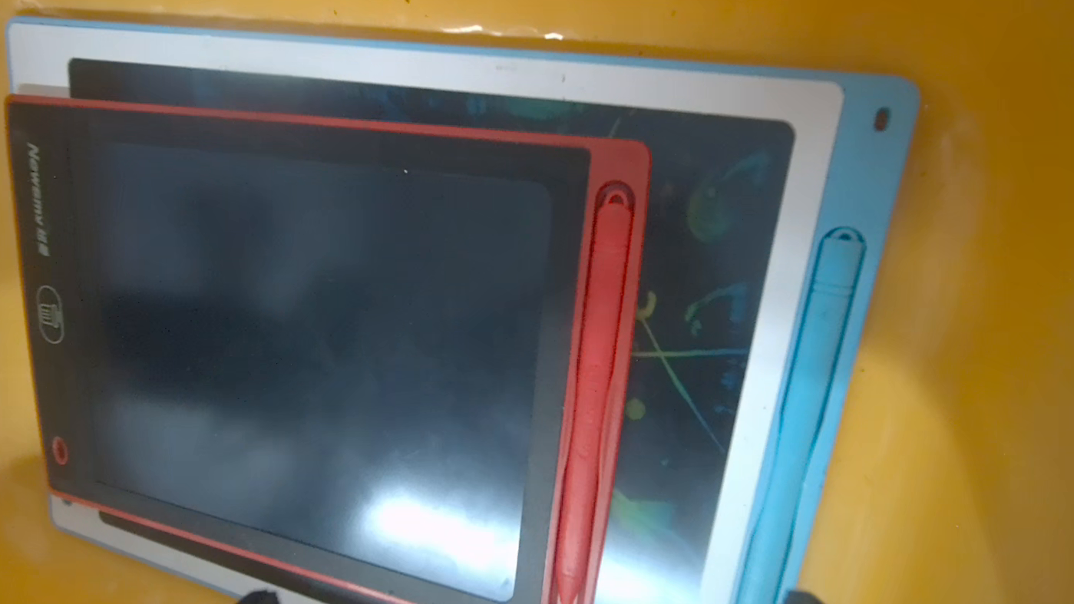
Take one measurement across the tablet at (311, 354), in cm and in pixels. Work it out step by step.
True span ≈ 13.2 cm
Edges: (296, 573), (329, 120)
Apparent span = sqrt((329 - 296)^2 + (573 - 120)^2) = 454 px
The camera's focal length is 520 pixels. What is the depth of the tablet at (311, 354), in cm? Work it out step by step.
Depth = focal length * true span / apparent span = 520 * 13.2 / 454 = 15.1 cm
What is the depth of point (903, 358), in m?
0.126
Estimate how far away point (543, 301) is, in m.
0.131
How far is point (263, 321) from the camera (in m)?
0.151
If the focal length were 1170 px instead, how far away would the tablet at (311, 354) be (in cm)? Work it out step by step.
Depth = focal length * true span / apparent span = 1170 * 13.2 / 454 = 34.0 cm
